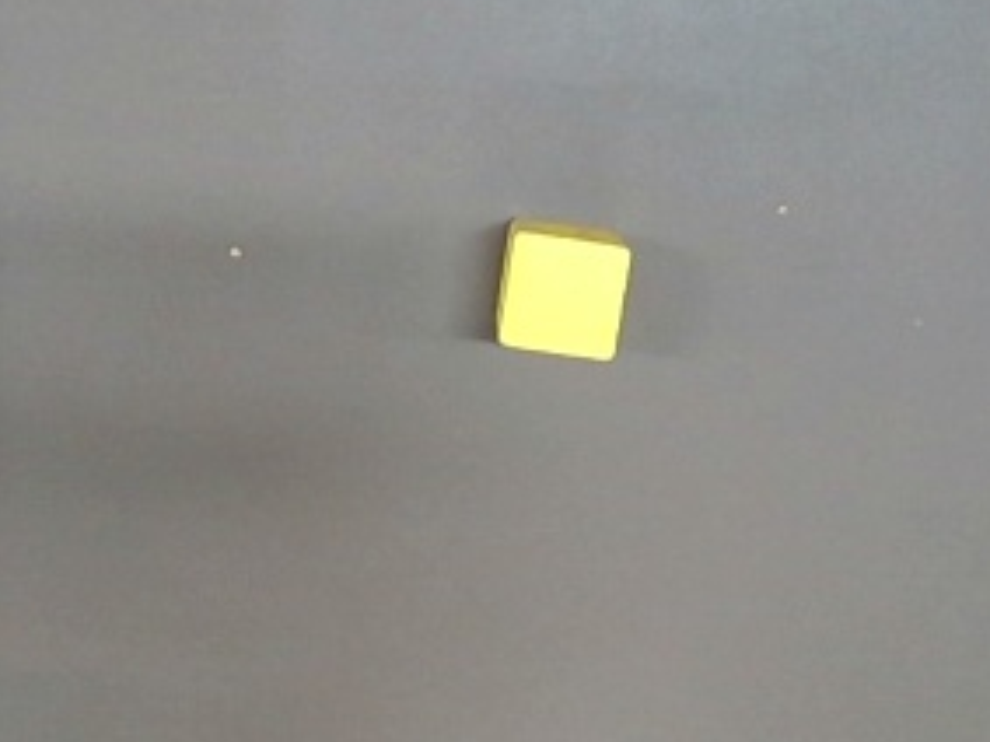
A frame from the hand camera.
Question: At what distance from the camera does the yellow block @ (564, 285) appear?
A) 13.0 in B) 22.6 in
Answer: B

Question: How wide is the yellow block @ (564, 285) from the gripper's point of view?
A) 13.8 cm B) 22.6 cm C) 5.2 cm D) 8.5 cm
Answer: C

